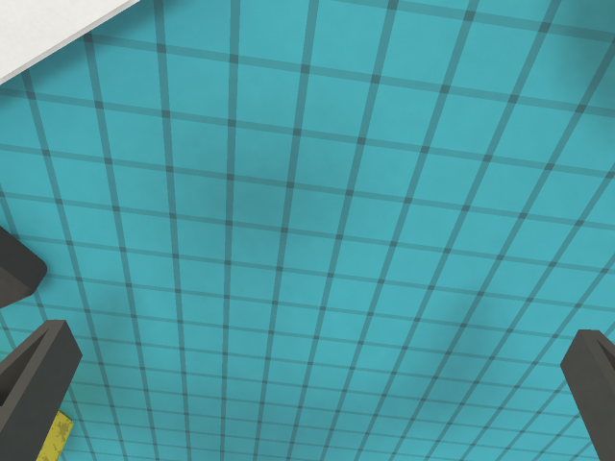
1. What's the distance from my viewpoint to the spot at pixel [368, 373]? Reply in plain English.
The range from the camera to the spot at pixel [368, 373] is 17.8 centimetres.
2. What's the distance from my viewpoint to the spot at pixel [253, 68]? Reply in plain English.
The range from the camera to the spot at pixel [253, 68] is 10.5 centimetres.
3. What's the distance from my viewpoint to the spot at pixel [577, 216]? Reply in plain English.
The range from the camera to the spot at pixel [577, 216] is 12.7 centimetres.
